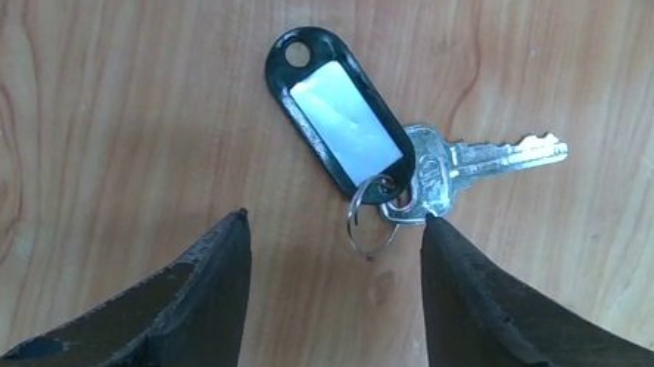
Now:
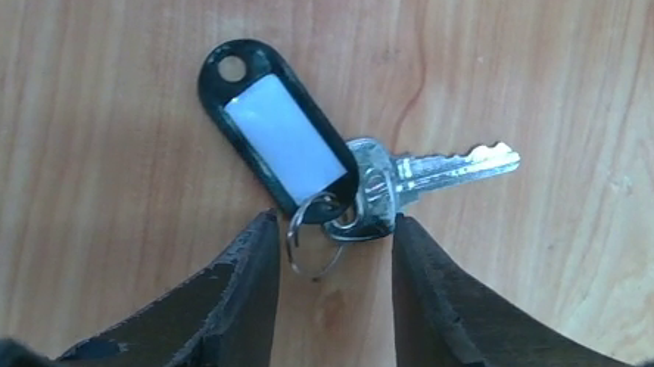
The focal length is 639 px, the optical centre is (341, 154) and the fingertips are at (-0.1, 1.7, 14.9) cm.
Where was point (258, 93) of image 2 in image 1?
[321, 78]
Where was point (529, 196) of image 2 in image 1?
[575, 186]
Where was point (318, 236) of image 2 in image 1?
[375, 217]
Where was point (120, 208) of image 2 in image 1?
[187, 184]
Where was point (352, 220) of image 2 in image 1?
[407, 203]
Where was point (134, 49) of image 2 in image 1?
[206, 33]
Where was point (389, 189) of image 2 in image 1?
[443, 174]
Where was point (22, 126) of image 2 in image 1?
[100, 103]
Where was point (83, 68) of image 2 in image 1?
[158, 50]
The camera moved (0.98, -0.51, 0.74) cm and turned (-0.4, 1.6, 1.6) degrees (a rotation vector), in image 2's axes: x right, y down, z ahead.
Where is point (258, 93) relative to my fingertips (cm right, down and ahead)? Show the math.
Match in image 1: (321, 78)
Lens distortion: small
Corrected for the turn = (321, 78) rotated by (0.4, -1.6, -1.6) degrees = (301, 74)
Disparity in x = 301 - 258 = 43 px
Pixels from centre = 301 - 341 = -40 px
Depth = (focal length * move right - pixels from centre * move ahead) / disparity = (639 * 0.98 - (-40) * 0.74) / 43 = (626.22 - (-29.6)) / 43 = 655.82 / 43 = 15.3 cm
Right of the camera = (x - centre x) * depth / focal length = (258 - 341) * 15.3 / 639 = -2.0 cm
Down from the camera = (y - centre y) * depth / focal length = (93 - 154) * 15.3 / 639 = -1.5 cm
Offset = (right, down, depth) - fingertips = (-2.0, -1.5, 15.3) - (-0.1, 1.7, 14.9) = (-1.9, -3.2, 0.4) cm
If I closed now, would that point be between the fingertips? no
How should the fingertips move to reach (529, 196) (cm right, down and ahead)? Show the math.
Match in image 1: (575, 186)
Lens distortion: small
Corrected for the turn = (575, 186) rotated by (0.4, -1.6, -1.6) degrees = (556, 175)
Disparity in x = 556 - 529 = 27 px
Pixels from centre = 556 - 341 = 215 px
Depth = (focal length * move right - pixels from centre * move ahead) / disparity = (639 * 0.98 - 215 * 0.74) / 27 = (626.22 - 159.1) / 27 = 467.12 / 27 = 17.3 cm
Right of the camera = (x - centre x) * depth / focal length = (529 - 341) * 17.3 / 639 = 5.1 cm
Down from the camera = (y - centre y) * depth / focal length = (196 - 154) * 17.3 / 639 = 1.1 cm
Offset = (right, down, depth) - fingertips = (5.1, 1.1, 17.3) - (-0.1, 1.7, 14.9) = (5.2, -0.6, 2.4) cm
If I closed now, would that point be between the fingertips? no
